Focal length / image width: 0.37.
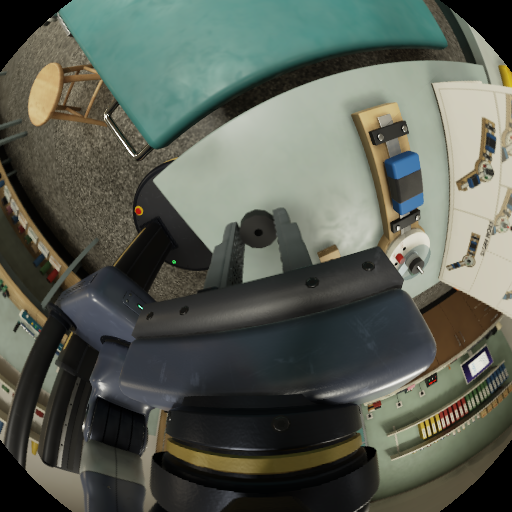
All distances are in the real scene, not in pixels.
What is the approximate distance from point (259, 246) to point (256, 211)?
0.029m

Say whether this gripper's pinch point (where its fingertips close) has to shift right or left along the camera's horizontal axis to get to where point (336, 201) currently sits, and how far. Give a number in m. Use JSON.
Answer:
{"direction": "right", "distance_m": 0.099}

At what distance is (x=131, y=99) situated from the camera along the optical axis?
0.568 ft

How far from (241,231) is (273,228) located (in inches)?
0.97

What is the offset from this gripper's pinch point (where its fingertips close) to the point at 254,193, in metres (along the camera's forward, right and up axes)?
(0.058, -0.004, 0.048)

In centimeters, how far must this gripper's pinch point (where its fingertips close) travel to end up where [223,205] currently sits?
8.6

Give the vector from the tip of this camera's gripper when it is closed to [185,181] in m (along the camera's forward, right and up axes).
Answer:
(0.046, -0.084, 0.062)

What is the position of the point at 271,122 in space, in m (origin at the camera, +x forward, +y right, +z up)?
(0.163, 0.016, 0.139)

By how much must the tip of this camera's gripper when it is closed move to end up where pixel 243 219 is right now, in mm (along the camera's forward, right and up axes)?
(-10, -11, 3)

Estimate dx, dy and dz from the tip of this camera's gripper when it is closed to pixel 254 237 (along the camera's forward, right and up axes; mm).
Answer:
(-6, -3, -10)

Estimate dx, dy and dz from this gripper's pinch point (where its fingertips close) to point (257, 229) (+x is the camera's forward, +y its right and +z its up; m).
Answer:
(0.002, -0.001, -0.003)

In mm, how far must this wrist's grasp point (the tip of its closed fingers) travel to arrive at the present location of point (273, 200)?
78

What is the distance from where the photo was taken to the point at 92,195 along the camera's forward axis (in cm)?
91.7

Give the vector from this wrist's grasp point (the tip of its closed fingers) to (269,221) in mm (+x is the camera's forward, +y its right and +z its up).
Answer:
(-14, 8, 1)

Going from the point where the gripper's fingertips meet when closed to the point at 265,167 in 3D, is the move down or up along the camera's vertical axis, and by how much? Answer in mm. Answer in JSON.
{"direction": "up", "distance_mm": 73}

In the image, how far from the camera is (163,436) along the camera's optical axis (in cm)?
112.7

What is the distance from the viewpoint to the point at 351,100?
0.140m

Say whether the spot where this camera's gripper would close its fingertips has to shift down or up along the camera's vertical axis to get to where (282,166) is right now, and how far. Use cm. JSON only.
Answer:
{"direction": "up", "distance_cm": 7.4}

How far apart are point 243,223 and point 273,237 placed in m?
0.026

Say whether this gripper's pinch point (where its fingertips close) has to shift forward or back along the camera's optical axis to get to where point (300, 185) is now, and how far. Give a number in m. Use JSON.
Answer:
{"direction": "forward", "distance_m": 0.052}
